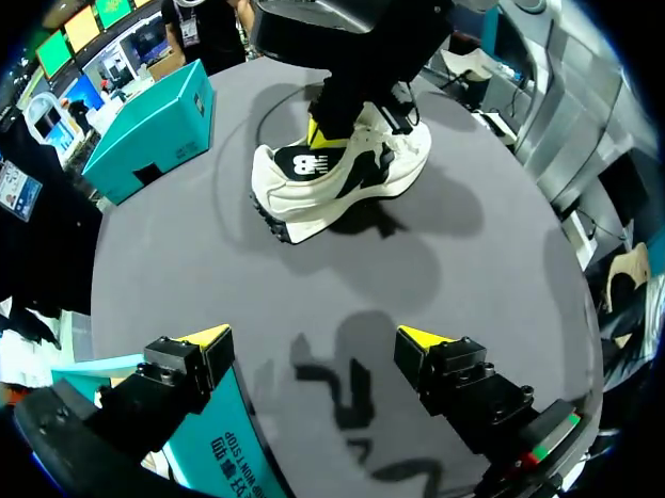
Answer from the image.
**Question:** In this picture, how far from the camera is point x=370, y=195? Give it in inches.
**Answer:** Around 11.8 in.

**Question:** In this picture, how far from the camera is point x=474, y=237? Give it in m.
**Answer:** Around 0.279 m.

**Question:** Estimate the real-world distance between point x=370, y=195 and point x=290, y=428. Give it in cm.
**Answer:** Looks like 31.2 cm.

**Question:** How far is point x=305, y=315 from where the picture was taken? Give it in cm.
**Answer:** It's 25.1 cm away.

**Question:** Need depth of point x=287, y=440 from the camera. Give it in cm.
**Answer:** I'd say 18.6 cm.

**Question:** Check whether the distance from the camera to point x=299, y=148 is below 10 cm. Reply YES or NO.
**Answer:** NO.

